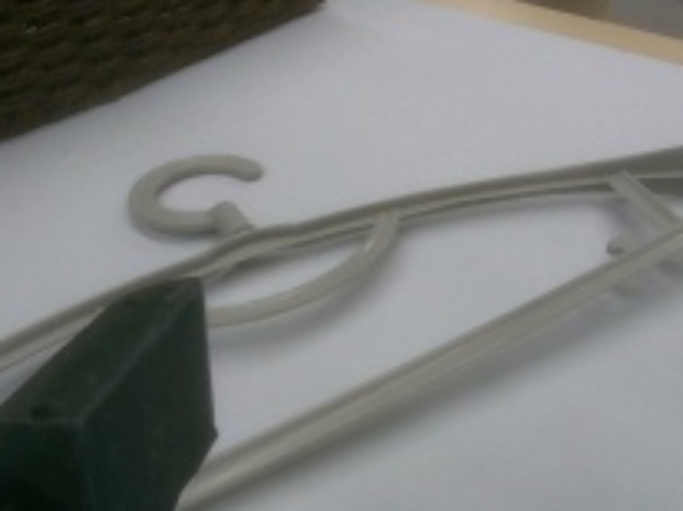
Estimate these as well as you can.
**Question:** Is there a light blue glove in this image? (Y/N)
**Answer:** N.

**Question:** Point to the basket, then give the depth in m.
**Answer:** (1, 24), 0.36 m

